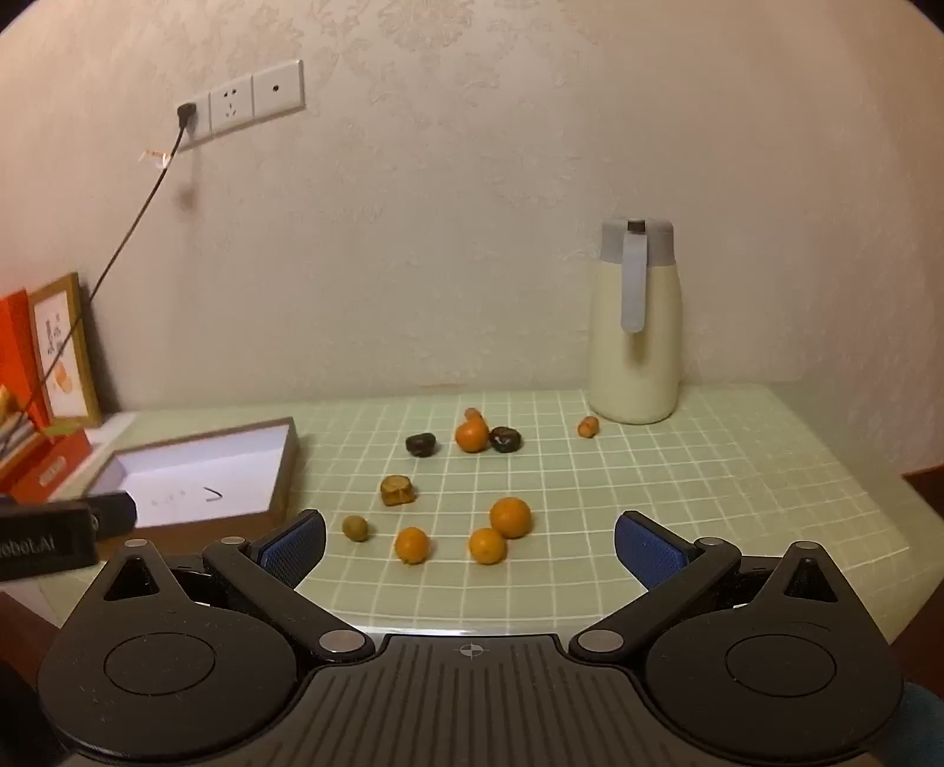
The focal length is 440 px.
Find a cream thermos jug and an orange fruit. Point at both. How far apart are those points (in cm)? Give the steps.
Cream thermos jug: at (637, 291), depth ≈ 45.0 cm
Orange fruit: at (487, 547), depth ≈ 36.9 cm
Difference in the image plane ≈ 29.8 cm
Depth difference = 45.0 - 36.9 = 8.1 cm
Total distance = √(difference in the image plane² + depth difference²) = √(29.8² + 8.1²) = 30.9 cm
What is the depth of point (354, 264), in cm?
62.8
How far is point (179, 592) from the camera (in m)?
0.060
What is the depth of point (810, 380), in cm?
64.2
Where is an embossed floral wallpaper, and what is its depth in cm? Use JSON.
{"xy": [405, 232], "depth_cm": 60.4}
